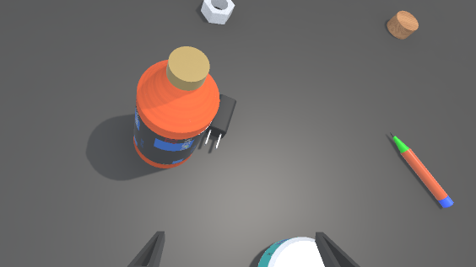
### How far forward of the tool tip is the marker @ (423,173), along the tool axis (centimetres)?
Something like 25.8 centimetres.

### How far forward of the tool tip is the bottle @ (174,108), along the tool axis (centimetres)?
Something like 10.5 centimetres.

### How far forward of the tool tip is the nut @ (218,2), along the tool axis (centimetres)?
Something like 35.2 centimetres.

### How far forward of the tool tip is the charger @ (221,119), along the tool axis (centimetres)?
Something like 21.9 centimetres.

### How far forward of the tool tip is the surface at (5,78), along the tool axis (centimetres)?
Something like 20.9 centimetres.

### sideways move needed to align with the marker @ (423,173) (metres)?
For the marker @ (423,173): 0.258 metres right.

